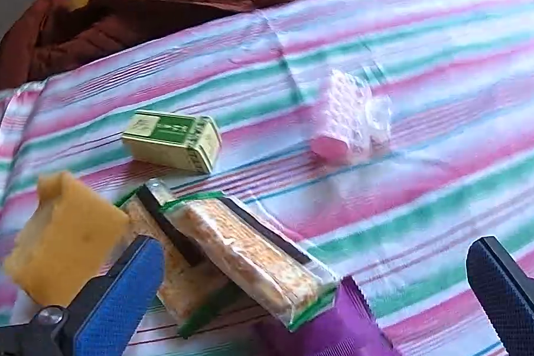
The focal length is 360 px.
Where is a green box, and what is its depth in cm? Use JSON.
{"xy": [186, 143], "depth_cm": 24.1}
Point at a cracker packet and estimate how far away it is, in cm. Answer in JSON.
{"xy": [285, 279], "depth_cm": 16.5}
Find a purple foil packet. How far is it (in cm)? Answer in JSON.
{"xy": [344, 340], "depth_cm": 14.8}
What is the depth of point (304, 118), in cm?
28.5
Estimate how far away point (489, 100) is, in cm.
28.1
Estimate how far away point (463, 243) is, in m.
0.205
